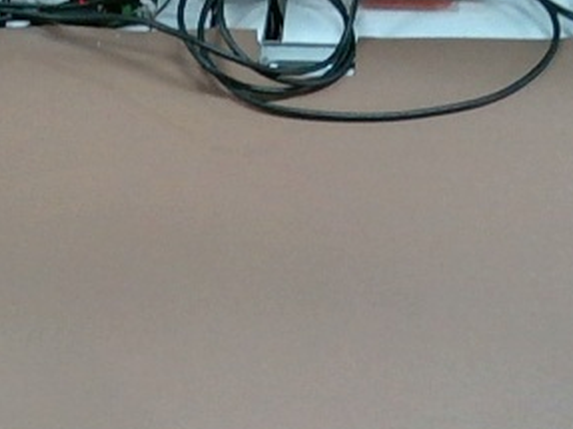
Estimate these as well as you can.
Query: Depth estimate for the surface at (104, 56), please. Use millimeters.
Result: 660 mm
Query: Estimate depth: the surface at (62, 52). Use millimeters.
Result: 664 mm
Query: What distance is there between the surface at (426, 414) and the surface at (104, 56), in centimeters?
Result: 39.6 cm
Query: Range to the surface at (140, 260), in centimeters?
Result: 54.3 cm
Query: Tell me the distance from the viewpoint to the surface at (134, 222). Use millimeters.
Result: 562 mm
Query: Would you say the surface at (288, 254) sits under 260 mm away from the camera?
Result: no
